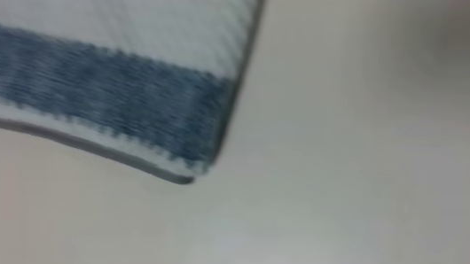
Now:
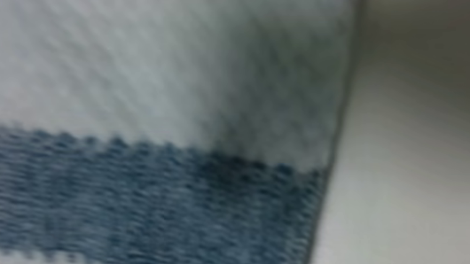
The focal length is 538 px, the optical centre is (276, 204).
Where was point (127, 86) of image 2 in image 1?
[130, 20]
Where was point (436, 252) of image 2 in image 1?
[287, 136]
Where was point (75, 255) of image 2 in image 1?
[84, 119]
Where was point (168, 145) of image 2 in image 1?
[148, 57]
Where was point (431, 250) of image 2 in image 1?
[284, 134]
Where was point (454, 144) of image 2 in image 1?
[300, 72]
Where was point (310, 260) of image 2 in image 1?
[219, 135]
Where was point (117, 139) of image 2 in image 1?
[120, 50]
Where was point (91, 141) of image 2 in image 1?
[105, 50]
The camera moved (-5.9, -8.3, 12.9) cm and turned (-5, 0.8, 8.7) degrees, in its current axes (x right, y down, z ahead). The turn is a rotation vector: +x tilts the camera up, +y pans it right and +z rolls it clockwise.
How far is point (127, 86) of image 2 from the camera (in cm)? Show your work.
Same point in image 1: (130, 20)
Lens distortion: small
Corrected for the turn = (130, 20) rotated by (5, -0.8, -8.7) degrees = (86, -9)
Parallax in y = -9 − 86 = -95 px
Pixels from centre = -9 − 204 = -213 px
Depth = (focal length × move down − pixels from centre × move ahead) ÷ parallax = (538 × (-8.3) − (-213) × 12.9) ÷ (-95) = (-4465.4 − (-2747.7)) ÷ (-95) = -1717.7 ÷ (-95) = 18.1 cm
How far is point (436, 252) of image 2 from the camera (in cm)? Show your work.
Same point in image 1: (287, 136)
Lens distortion: small
Corrected for the turn = (287, 136) rotated by (5, -0.8, -8.7) degrees = (265, 88)
Parallax in x = 265 − 436 = -171 px
Pixels from centre = 265 − 276 = -11 px
Depth = (focal length × move right − pixels from centre × move ahead) ÷ parallax = (538 × (-5.9) − (-11) × 12.9) ÷ (-171) = (-3174.2 − (-141.9)) ÷ (-171) = -3032.3 ÷ (-171) = 17.7 cm
